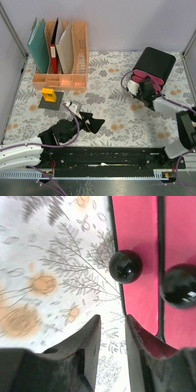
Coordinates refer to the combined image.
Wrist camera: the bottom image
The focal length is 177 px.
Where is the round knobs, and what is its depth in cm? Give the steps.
Position in the image: (126, 265)
Opposite edges: (108, 267), (141, 267)
Apparent size = 141 - 108 = 33 px
Actual size ~ 2.9 cm
Distance from the camera = focal length * actual size / apparent size = 177 * 2.9 / 33 = 15.6 cm
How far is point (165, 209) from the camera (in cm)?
11.6
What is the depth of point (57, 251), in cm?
15.1
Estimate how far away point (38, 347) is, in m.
0.171
